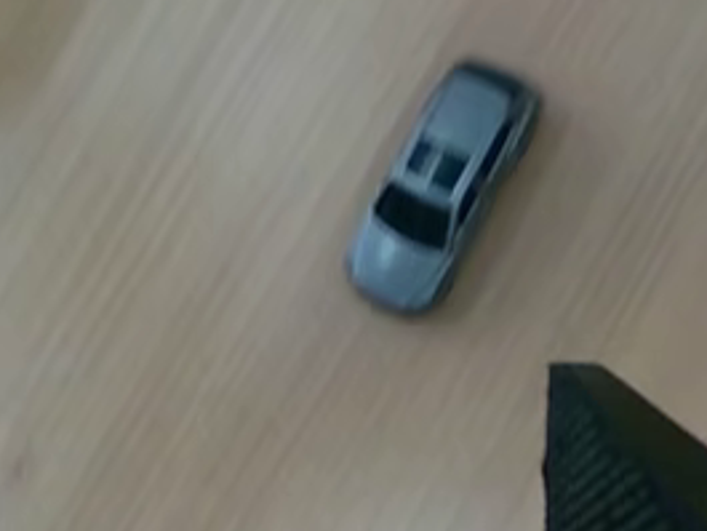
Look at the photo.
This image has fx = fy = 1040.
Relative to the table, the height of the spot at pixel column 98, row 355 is 0 mm.
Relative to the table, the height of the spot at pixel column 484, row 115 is 20 mm.
